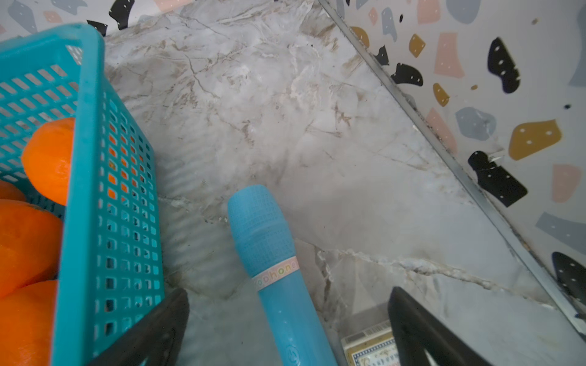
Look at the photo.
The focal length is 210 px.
Getting the fingertips onto the basket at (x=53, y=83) requires moving 20 cm to the left, 8 cm up and 12 cm forward.
From the fingertips, the distance to the orange at (x=47, y=150) comes to 20 cm.
